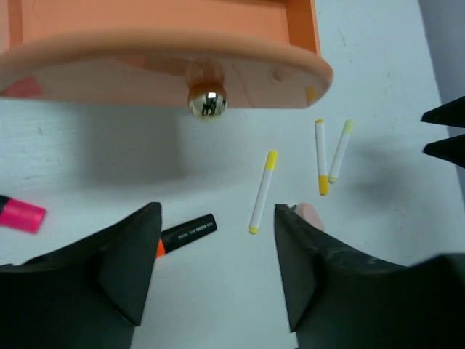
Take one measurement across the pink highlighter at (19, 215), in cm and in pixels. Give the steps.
Actual span ≈ 2.6 cm
Endpoints: (16, 228), (23, 202)
Apparent span = sqrt((23 - 16)^2 + (228 - 202)^2) = 27 px
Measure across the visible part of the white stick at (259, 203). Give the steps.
Actual span ≈ 12.4 cm
Endpoints: (252, 233), (273, 150)
Apparent span = sqrt((273 - 252)^2 + (233 - 150)^2) = 86 px
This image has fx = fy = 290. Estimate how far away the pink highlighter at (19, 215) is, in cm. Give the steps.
Distance = focal length * actual span / apparent span = 290 * 2.6 / 27 = 27.9 cm
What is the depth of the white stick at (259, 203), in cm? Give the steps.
Distance = focal length * actual span / apparent span = 290 * 12.4 / 86 = 41.8 cm
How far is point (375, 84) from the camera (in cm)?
54.9
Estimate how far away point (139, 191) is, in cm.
33.8
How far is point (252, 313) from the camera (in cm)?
38.4
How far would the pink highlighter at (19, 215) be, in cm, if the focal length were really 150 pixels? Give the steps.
Distance = focal length * actual span / apparent span = 150 * 2.6 / 27 = 14.4 cm
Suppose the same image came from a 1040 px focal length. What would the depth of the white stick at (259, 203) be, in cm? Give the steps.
Distance = focal length * actual span / apparent span = 1040 * 12.4 / 86 = 150.0 cm
